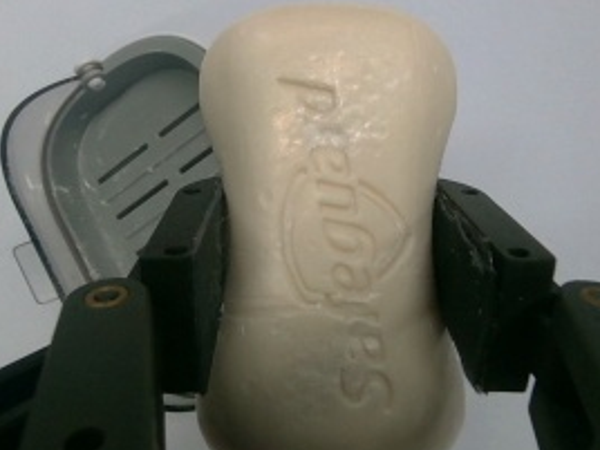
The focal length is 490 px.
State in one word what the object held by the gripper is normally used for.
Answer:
Washing
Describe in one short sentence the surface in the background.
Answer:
It is a plain, pale surface with a slightly bluish-white look.
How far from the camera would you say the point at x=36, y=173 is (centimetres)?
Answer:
~16.4 centimeters
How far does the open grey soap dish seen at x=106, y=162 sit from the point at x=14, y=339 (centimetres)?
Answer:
~8.6 centimeters
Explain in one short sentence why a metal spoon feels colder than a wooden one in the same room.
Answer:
Metal conducts heat away from your hand faster than wood does.
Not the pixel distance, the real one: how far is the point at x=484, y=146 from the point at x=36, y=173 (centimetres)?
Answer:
~17.6 centimeters
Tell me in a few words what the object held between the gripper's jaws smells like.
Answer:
Can't tell from a photo.
